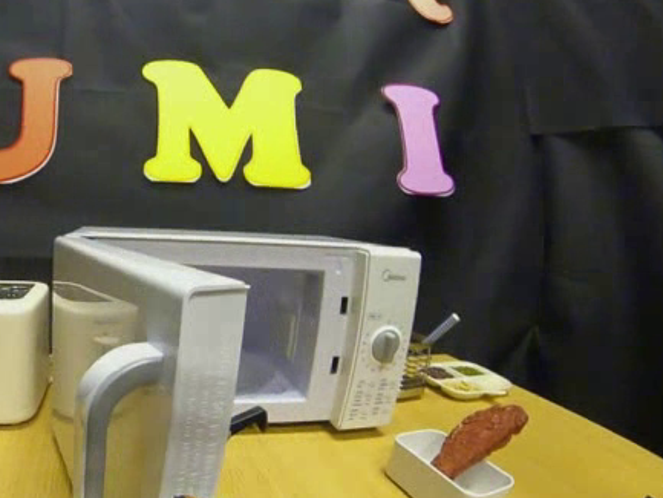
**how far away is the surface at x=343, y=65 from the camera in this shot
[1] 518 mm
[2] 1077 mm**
[2] 1077 mm

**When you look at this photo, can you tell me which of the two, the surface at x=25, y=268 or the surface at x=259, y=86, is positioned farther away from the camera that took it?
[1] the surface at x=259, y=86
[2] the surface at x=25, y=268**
[1] the surface at x=259, y=86

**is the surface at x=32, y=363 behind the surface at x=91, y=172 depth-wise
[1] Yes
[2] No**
[2] No

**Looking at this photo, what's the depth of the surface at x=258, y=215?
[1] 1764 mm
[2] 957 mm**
[2] 957 mm

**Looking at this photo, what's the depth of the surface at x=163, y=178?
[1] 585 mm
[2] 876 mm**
[2] 876 mm

